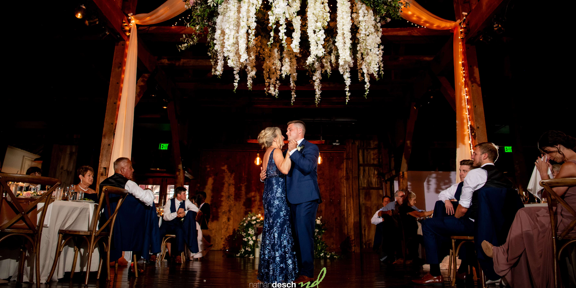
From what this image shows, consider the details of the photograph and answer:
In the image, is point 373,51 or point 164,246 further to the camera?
point 164,246

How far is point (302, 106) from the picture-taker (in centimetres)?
891

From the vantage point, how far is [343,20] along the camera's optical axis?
11.0 feet

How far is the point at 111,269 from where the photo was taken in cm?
418

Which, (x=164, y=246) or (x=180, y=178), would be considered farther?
(x=180, y=178)

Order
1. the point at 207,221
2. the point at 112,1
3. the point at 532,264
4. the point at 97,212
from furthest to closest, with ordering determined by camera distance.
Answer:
1. the point at 207,221
2. the point at 112,1
3. the point at 97,212
4. the point at 532,264

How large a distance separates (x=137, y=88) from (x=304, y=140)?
426 cm

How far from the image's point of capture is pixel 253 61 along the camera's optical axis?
4010 mm

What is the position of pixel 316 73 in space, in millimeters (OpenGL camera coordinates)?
(340, 841, -4158)

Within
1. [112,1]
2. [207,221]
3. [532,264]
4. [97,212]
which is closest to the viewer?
[532,264]

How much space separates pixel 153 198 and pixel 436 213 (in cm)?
311

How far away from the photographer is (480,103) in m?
4.81

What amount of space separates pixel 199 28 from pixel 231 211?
6874mm

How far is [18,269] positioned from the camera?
9.28 ft

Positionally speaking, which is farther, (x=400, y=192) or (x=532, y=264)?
(x=400, y=192)

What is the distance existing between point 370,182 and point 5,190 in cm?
872

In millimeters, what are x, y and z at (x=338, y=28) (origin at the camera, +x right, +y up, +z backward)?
(492, 1121, -3390)

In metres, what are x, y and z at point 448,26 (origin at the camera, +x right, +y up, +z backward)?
(2.43, 1.77, -5.27)

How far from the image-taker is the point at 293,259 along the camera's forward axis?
298cm

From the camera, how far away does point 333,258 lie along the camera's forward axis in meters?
7.18

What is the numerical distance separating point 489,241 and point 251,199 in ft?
24.6

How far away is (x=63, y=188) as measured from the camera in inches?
137

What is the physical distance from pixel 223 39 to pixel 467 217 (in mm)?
2903
